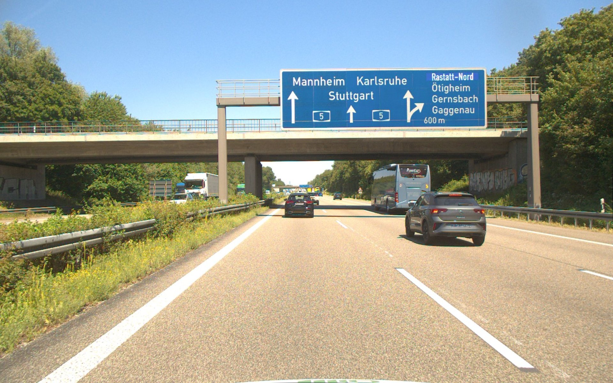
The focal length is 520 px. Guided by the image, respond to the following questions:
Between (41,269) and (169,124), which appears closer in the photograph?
(41,269)

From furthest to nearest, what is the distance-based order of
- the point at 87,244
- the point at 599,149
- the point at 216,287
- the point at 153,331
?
the point at 599,149
the point at 87,244
the point at 216,287
the point at 153,331

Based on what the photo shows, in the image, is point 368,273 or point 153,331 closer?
point 153,331

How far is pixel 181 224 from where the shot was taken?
1626cm

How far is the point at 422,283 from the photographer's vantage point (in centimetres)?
874

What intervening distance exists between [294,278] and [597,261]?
733cm

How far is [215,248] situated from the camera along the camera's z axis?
45.3 ft

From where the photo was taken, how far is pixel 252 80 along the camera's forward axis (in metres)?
31.3

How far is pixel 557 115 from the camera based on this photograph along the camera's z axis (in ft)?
112

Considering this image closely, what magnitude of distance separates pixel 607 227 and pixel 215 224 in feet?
55.8

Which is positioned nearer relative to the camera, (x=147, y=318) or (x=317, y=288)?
(x=147, y=318)

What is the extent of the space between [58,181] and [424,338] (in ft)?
232

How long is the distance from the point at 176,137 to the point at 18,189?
20425 mm

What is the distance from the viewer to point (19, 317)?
5.76 meters

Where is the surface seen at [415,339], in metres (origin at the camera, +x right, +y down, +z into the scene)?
(1.09, 1.51, 5.41)

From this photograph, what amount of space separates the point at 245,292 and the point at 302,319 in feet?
6.21

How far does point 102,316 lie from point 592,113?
32.2 meters

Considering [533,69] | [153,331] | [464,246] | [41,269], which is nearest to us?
[153,331]

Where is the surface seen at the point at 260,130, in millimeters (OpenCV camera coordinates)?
(-4797, -5191, 48529)

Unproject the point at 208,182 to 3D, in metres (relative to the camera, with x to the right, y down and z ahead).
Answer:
(-13.44, -0.79, 67.06)

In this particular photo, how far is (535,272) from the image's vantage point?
10.1 meters

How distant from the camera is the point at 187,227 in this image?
55.7 feet

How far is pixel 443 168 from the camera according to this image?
66.8 meters
